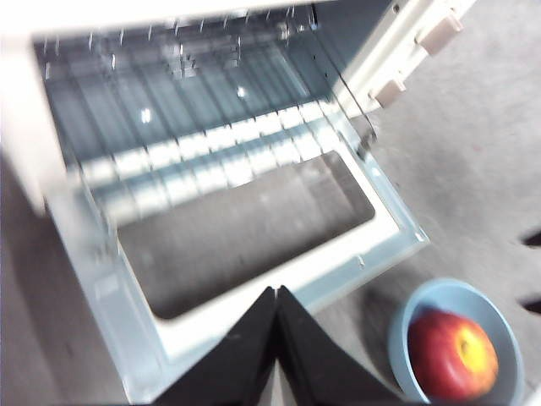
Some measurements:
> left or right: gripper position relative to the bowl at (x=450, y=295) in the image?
left
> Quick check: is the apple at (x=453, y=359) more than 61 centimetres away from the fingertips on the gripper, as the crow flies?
No.
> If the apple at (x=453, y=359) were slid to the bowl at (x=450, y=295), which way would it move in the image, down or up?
up
